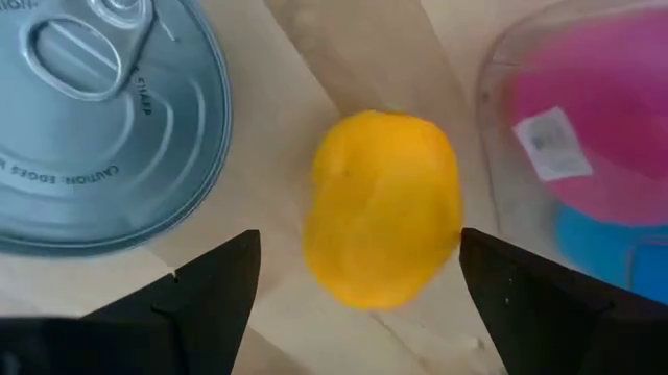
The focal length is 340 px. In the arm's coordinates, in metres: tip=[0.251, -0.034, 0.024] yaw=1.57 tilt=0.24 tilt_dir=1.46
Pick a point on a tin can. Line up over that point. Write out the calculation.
Tin can: pixel (99, 124)
Spot straight below the gripper: (364, 242)
Offset right in the image ≈ -0.070 m
Offset up in the image ≈ 0.040 m
Image right, in the arm's axes = (cos(yaw), sin(yaw)) = (cos(1.57), sin(1.57)) = (0.001, 1.000)
Image up, in the arm's axes = (-sin(yaw), cos(yaw)) = (-1.000, 0.001)
Move = offset right × image right + offset up × image up = -0.070 × (0.001, 1.000) + 0.040 × (-1.000, 0.001) = (-0.040, -0.070) m
New position = tip + move = (0.251, -0.034) + (-0.040, -0.070) = (0.211, -0.104) m
Distance to move = √((-0.040)² + (-0.070)²) = 0.081 m
Lined up before moving (within 0.02 m)? 0.081 ≥ 0.02, so no
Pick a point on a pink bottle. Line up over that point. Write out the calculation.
Pink bottle: pixel (585, 135)
Spot straight below the gripper: (364, 242)
Offset right in the image ≈ 0.081 m
Offset up in the image ≈ 0.030 m
Image right, in the arm's axes = (cos(yaw), sin(yaw)) = (cos(1.57), sin(1.57)) = (0.001, 1.000)
Image up, in the arm's axes = (-sin(yaw), cos(yaw)) = (-1.000, 0.001)
Move = offset right × image right + offset up × image up = 0.081 × (0.001, 1.000) + 0.030 × (-1.000, 0.001) = (-0.030, 0.081) m
New position = tip + move = (0.251, -0.034) + (-0.030, 0.081) = (0.221, 0.047) m
Distance to move = √((-0.030)² + 0.081²) = 0.086 m
Lined up before moving (within 0.02 m)? 0.086 ≥ 0.02, so no
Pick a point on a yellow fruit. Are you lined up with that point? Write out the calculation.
Yellow fruit: pixel (385, 208)
Spot straight below the gripper: (364, 242)
Offset right in the image ≈ 0.003 m
Offset up in the image ≈ 0.016 m
Image right, in the arm's axes = (cos(yaw), sin(yaw)) = (cos(1.57), sin(1.57)) = (0.001, 1.000)
Image up, in the arm's axes = (-sin(yaw), cos(yaw)) = (-1.000, 0.001)
Move = offset right × image right + offset up × image up = 0.003 × (0.001, 1.000) + 0.016 × (-1.000, 0.001) = (-0.016, 0.003) m
New position = tip + move = (0.251, -0.034) + (-0.016, 0.003) = (0.235, -0.031) m
Distance to move = √((-0.016)² + 0.003²) = 0.016 m
Lined up (within 0.02 m)? 0.016 < 0.02, so yes
